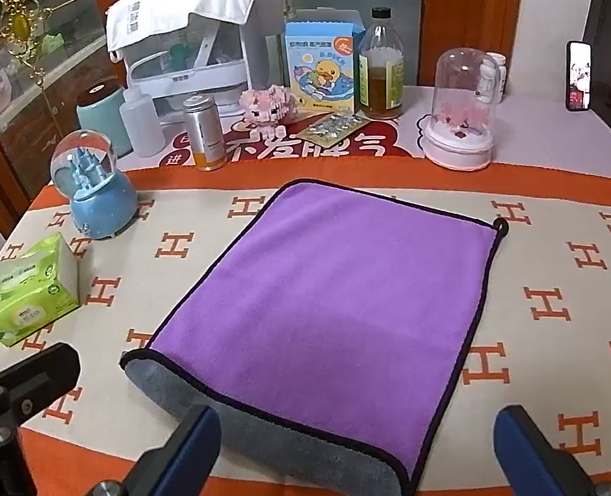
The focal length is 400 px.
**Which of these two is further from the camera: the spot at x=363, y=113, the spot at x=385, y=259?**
The spot at x=363, y=113, by depth.

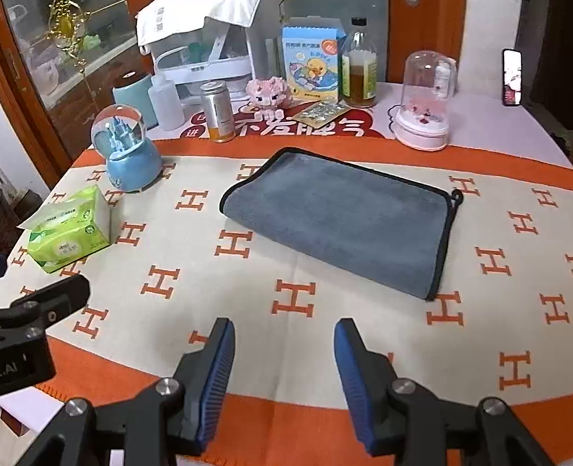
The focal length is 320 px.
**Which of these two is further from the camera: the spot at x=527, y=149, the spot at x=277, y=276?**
The spot at x=527, y=149, by depth.

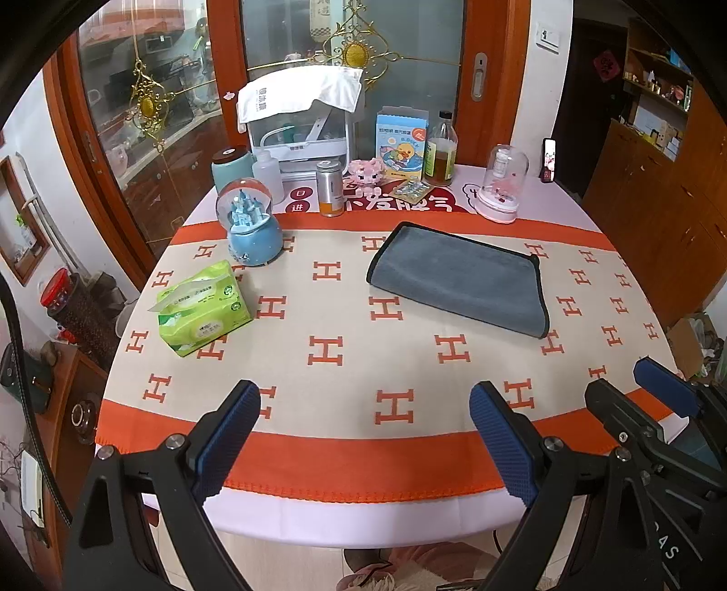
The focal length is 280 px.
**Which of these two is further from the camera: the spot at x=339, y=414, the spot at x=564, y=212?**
The spot at x=564, y=212, by depth.

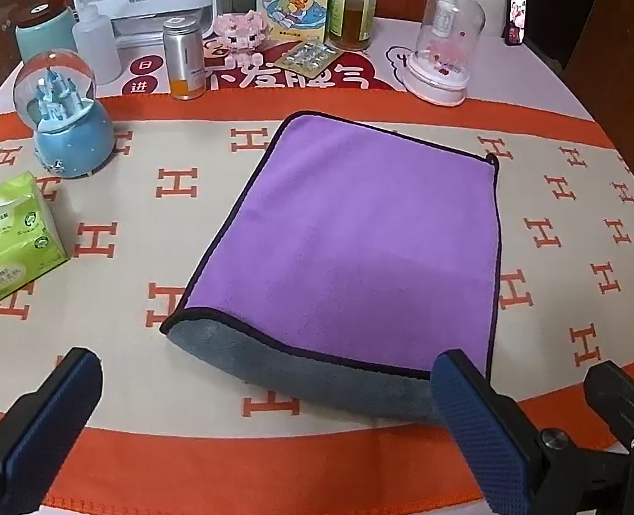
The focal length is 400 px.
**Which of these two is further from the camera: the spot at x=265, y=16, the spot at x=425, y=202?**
The spot at x=265, y=16, by depth.

